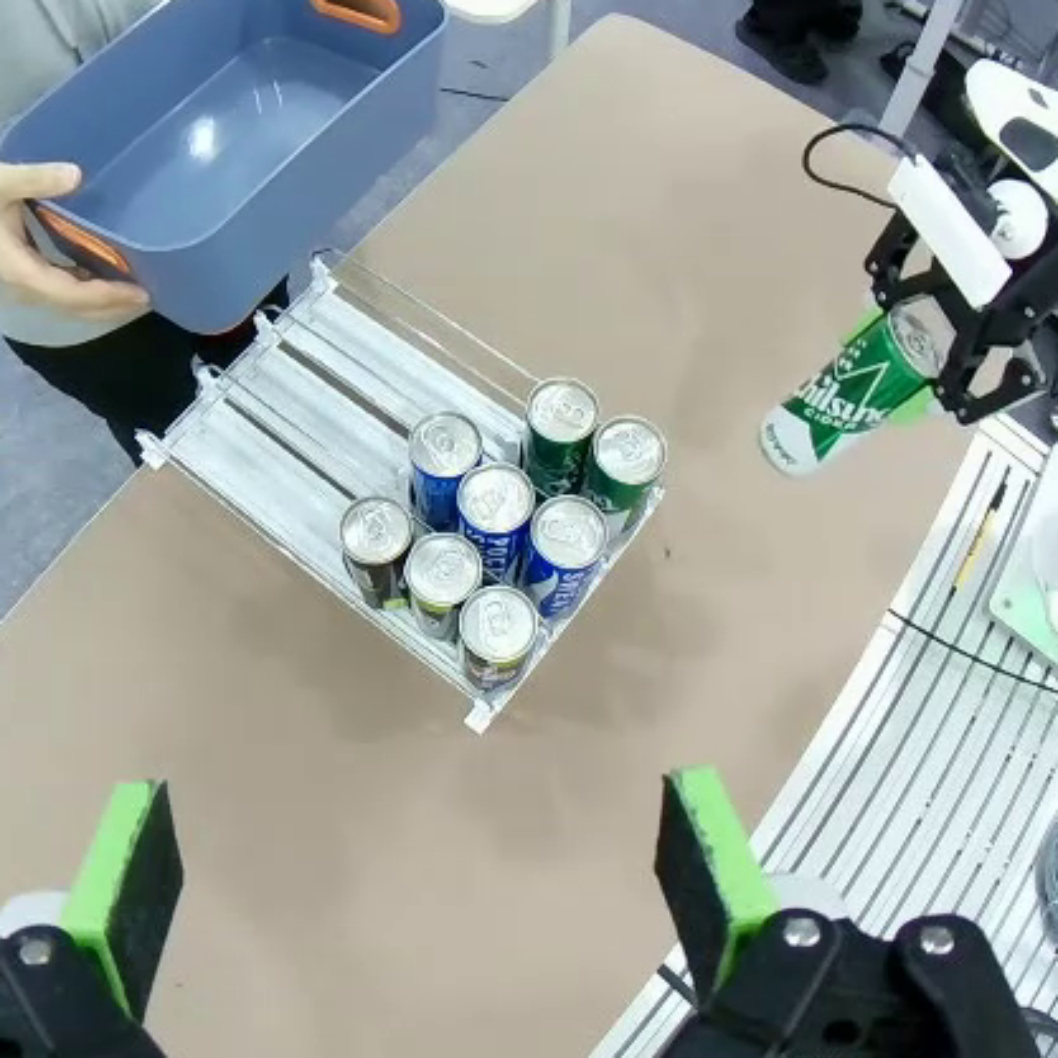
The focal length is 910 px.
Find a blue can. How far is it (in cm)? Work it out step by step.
Position in the image: (498, 493)
Opposite edges: (460, 522), (529, 522)
Apparent size = 529 − 460 = 69 px
Actual size ≈ 4.5 cm
Depth = focal length × actual size / apparent size = 910 × 4.5 / 69 = 59.3 cm
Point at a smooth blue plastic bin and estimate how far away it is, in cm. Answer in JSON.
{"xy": [249, 107], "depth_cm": 67.2}
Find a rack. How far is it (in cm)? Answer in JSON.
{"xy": [295, 435], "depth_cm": 78.3}
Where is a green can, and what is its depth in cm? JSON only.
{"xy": [886, 361], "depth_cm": 48.5}
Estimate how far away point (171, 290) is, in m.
0.54
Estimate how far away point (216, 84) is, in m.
0.67
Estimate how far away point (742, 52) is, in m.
2.18
